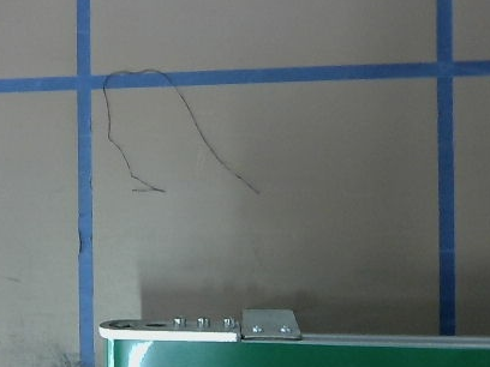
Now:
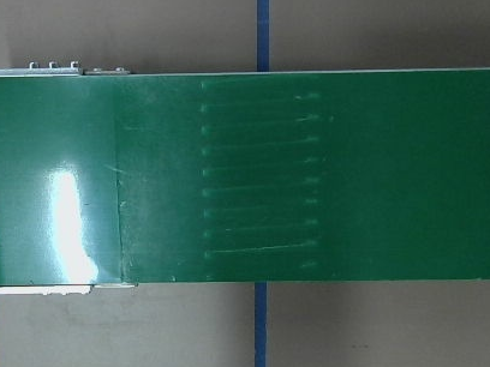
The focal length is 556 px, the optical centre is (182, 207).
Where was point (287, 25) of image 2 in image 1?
[478, 255]
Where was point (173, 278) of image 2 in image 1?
out of view
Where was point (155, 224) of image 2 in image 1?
out of view
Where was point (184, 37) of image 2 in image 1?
[348, 266]
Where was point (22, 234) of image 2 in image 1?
out of view
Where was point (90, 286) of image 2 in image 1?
out of view
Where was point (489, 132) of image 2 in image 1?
out of view
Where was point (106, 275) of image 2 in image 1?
out of view
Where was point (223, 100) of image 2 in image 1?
out of view
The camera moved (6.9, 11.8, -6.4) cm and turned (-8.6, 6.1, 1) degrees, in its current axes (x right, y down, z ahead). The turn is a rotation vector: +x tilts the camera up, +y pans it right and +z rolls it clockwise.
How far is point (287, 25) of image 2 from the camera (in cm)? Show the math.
Match in image 1: (478, 255)
Lens distortion: small
With the camera's turn undone = (478, 255) rotated by (8.6, -6.1, -1) degrees = (406, 167)
Shift in y = 167 − 25 = 142 px
Pixels from centre = 167 − 207 = -40 px
Depth = (focal length × move down − pixels from centre × move ahead) ÷ shift = (556 × 11.8 − (-40) × (-6.4)) ÷ 142 = (6560.8 − 256) ÷ 142 = 6304.8 ÷ 142 = 44.4 cm
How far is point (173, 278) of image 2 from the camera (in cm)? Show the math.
Match in image 1: out of view, so can't triangulate
Estimated depth ≈ 40.8 cm
